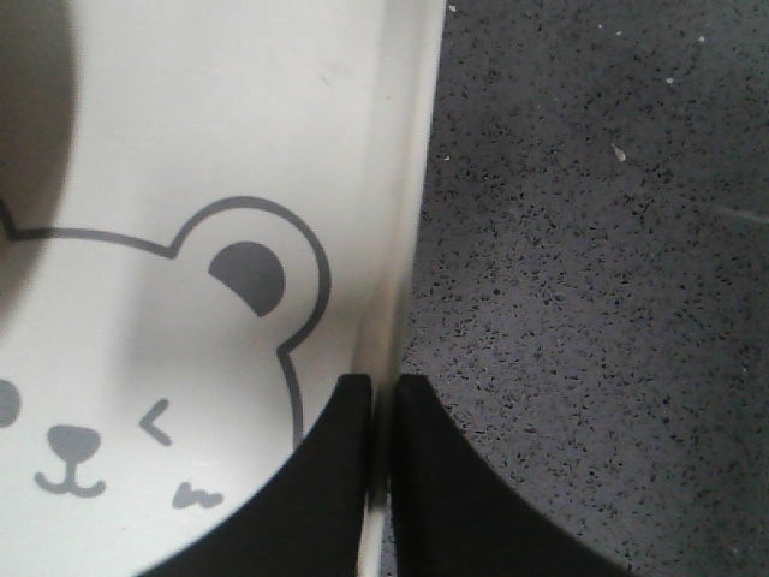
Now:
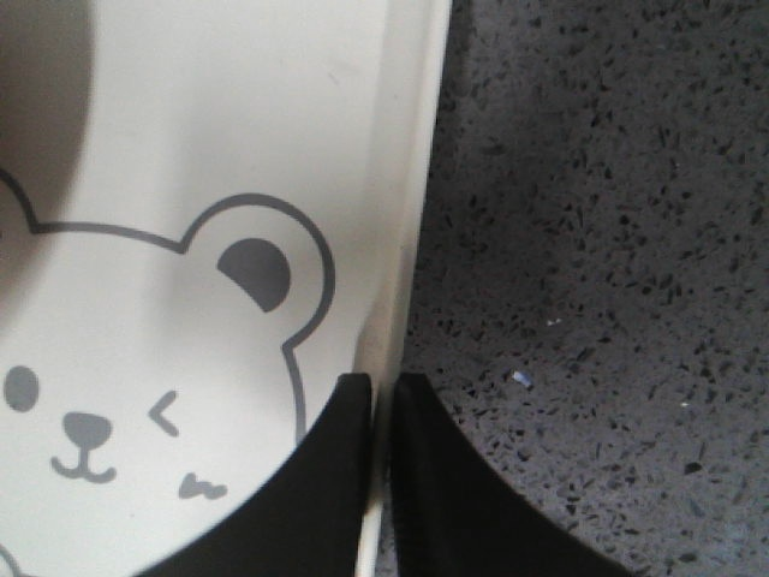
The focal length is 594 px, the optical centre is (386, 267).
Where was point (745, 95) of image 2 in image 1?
[649, 420]
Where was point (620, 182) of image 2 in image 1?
[590, 455]
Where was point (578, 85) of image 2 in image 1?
[572, 405]
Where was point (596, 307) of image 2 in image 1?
[577, 518]
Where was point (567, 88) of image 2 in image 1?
[567, 405]
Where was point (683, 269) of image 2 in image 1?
[618, 502]
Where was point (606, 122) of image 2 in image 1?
[584, 424]
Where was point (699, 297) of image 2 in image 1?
[626, 517]
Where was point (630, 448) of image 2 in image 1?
out of view
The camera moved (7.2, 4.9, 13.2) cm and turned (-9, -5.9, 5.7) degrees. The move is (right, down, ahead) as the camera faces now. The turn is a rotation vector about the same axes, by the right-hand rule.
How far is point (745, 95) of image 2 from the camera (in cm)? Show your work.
In image 1: (649, 420)
Lens distortion: small
Corrected for the turn = (649, 420) rotated by (9, 5.9, -5.7) degrees = (728, 299)
Parallax in y = 299 - 95 = 204 px
Pixels from centre = 299 - 267 = 32 px
Depth = (focal length × move down - pixels from centre × move ahead) / parallax = (594 × 4.9 - 32 × 13.2) / 204 = (2910.6 - 422.4) / 204 = 2488.2 / 204 = 12.2 cm
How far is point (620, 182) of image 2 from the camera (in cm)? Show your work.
In image 1: (590, 455)
Lens distortion: small
Corrected for the turn = (590, 455) rotated by (9, 5.9, -5.7) degrees = (666, 338)
Parallax in y = 338 - 182 = 156 px
Pixels from centre = 338 - 267 = 71 px
Depth = (focal length × move down - pixels from centre × move ahead) / parallax = (594 × 4.9 - 71 × 13.2) / 156 = (2910.6 - 937.2) / 156 = 1973.4 / 156 = 12.7 cm
